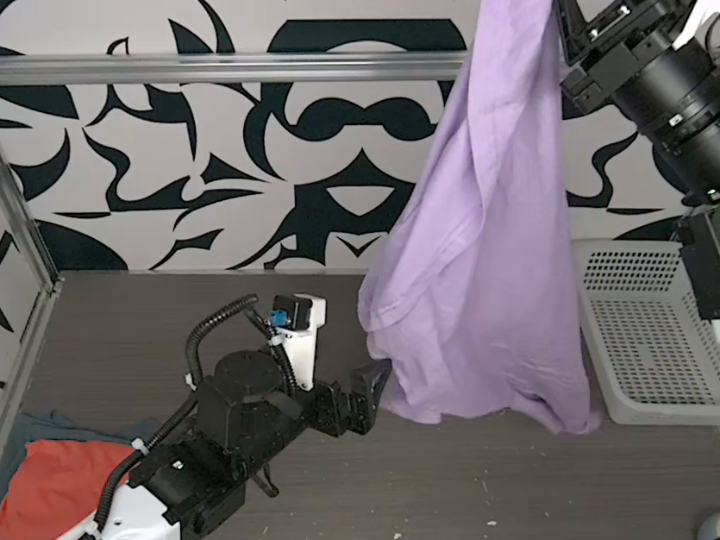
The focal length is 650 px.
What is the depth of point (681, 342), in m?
1.134
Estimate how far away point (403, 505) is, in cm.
93.0
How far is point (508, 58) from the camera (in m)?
0.453
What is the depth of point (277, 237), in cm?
122.7
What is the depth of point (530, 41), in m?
0.441
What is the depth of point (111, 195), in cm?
114.8
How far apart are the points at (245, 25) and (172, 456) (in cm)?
64.8
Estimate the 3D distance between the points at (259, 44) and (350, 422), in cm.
59.5
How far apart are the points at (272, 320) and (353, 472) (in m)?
0.428
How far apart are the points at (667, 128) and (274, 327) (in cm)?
35.5
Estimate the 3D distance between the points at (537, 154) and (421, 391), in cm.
26.5
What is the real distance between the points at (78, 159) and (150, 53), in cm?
23.8
